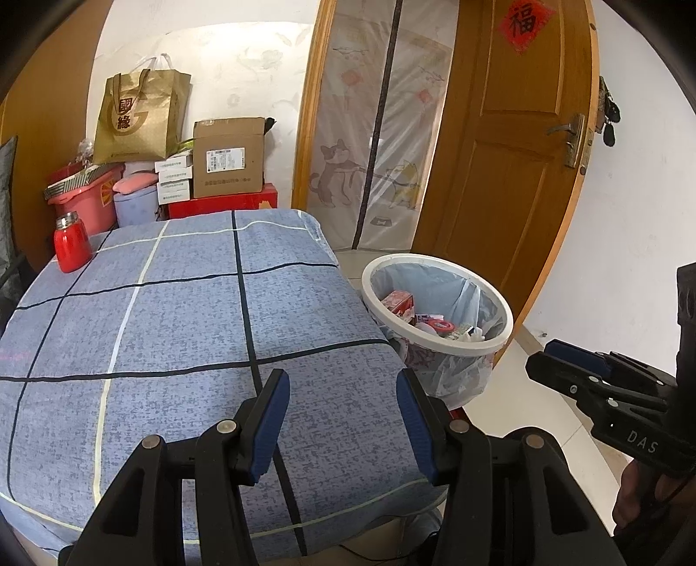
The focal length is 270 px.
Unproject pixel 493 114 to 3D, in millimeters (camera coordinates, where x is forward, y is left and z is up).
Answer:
(791, -627, 801)

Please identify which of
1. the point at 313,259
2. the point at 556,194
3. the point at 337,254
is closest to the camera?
the point at 313,259

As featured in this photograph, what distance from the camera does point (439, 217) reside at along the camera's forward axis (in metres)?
1.37

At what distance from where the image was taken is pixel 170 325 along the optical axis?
0.25 metres

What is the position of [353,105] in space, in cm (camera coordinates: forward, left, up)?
(107.3, -4.1, 99.3)

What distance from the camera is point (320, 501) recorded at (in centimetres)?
14.8

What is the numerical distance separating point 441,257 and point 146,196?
1367 millimetres

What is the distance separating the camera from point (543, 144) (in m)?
0.56

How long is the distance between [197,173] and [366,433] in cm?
88.1

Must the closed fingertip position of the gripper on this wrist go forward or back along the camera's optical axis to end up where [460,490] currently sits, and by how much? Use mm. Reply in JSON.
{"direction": "back", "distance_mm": 81}

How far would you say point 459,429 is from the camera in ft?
0.24

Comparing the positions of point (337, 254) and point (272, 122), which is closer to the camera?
point (272, 122)

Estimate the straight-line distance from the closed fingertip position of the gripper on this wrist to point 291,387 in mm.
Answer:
104

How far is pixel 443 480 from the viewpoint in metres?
0.06

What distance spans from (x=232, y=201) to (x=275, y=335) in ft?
2.38

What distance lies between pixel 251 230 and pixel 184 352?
291 millimetres

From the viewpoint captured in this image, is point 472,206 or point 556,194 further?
point 472,206

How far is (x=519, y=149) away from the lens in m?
0.69

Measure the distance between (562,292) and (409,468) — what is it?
1.18 meters

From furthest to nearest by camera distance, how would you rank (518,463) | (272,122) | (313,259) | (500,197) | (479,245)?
1. (479,245)
2. (500,197)
3. (272,122)
4. (313,259)
5. (518,463)

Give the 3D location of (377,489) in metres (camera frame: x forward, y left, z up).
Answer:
(0.166, -0.025, -0.140)

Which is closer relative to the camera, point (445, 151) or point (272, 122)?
point (272, 122)

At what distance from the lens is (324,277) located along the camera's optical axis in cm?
36.5

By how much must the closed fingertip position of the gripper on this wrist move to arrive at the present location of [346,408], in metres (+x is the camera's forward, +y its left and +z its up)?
(0.076, -0.001, -0.050)

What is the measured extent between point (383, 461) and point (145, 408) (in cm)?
20.0

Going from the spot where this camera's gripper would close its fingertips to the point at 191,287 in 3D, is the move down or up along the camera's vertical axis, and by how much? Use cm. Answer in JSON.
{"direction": "up", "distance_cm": 5.7}

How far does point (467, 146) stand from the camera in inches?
41.00
